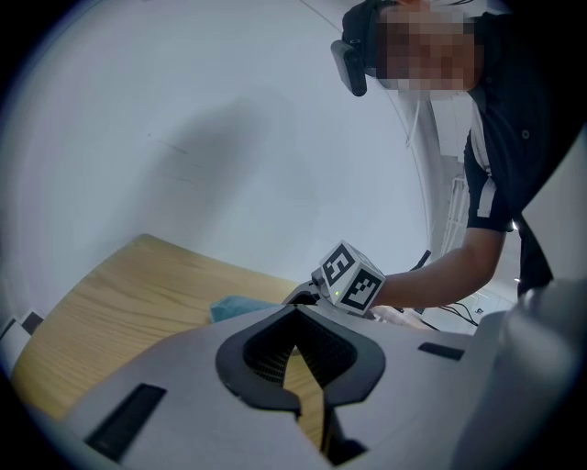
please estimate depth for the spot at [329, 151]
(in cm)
52.6 cm.
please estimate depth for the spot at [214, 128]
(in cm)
30.2 cm.
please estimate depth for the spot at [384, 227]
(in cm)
92.7 cm.
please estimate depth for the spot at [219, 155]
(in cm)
33.5 cm.
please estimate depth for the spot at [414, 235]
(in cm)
143.1 cm.
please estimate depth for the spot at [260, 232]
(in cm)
46.8 cm.
